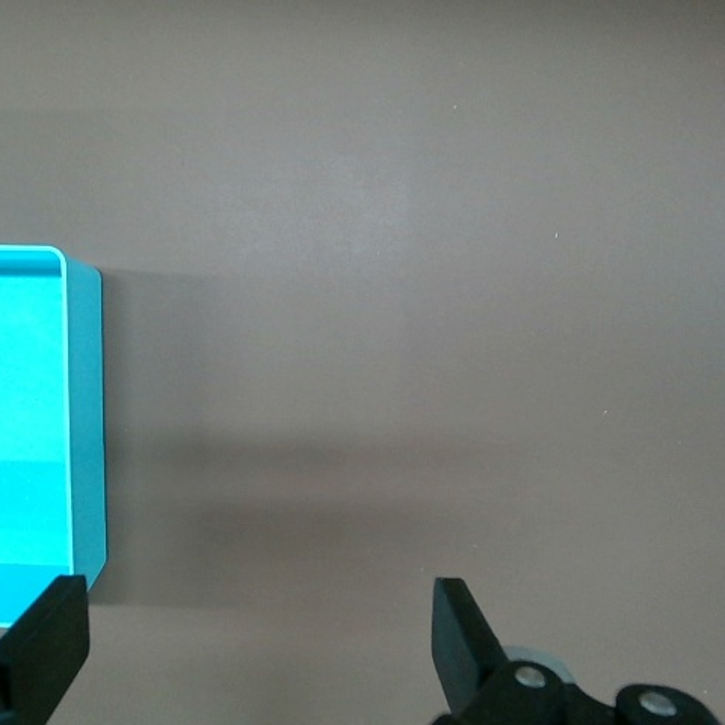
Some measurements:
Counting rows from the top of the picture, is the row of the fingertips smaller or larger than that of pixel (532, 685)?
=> Smaller
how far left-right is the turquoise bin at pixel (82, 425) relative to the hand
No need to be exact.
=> Left 18 cm
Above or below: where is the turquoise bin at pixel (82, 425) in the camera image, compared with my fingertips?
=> Above
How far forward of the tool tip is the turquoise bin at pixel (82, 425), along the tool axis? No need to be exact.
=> 34 cm
